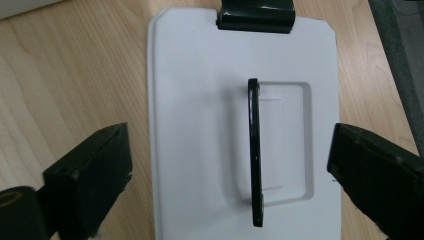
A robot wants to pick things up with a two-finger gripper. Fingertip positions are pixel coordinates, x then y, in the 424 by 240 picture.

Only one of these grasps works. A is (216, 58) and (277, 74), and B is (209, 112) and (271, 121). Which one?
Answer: B

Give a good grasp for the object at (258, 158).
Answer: [[219, 164], [263, 141]]

